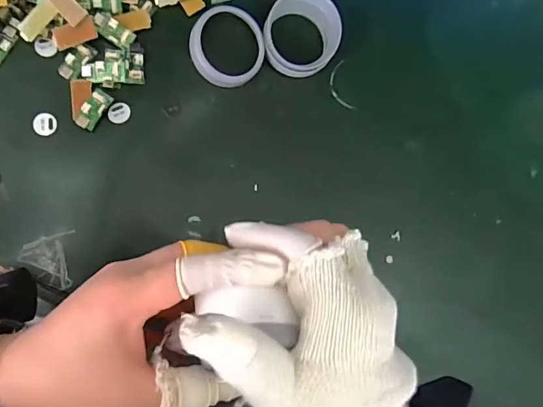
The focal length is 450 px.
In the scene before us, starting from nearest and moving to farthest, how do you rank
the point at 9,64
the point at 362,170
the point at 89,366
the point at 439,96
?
1. the point at 89,366
2. the point at 9,64
3. the point at 362,170
4. the point at 439,96

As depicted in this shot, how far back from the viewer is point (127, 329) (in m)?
0.209

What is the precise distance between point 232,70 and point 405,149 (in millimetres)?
161

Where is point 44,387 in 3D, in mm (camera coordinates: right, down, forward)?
(-107, 87, 191)

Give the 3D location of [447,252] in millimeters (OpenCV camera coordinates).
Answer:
(141, 43, 406)

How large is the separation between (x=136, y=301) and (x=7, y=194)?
0.162 m

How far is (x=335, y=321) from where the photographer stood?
8.27 inches

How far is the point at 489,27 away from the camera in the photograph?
1.486 feet

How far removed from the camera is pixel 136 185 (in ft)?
1.071

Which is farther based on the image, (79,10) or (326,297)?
(79,10)

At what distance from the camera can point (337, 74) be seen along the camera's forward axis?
0.394m

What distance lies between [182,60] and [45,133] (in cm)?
11.7

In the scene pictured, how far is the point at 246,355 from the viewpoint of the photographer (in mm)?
188

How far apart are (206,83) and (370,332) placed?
0.224 m

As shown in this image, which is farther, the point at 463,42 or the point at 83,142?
the point at 463,42

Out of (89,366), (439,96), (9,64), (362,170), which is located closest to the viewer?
(89,366)

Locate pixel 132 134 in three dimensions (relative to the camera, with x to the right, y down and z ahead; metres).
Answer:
(-0.105, -0.052, 0.328)

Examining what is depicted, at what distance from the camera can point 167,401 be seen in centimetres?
20.5

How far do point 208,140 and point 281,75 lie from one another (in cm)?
8.1

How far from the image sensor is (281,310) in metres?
0.222

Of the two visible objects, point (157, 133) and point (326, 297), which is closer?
point (326, 297)

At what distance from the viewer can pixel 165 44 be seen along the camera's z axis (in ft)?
1.141

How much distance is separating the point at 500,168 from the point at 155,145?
298mm
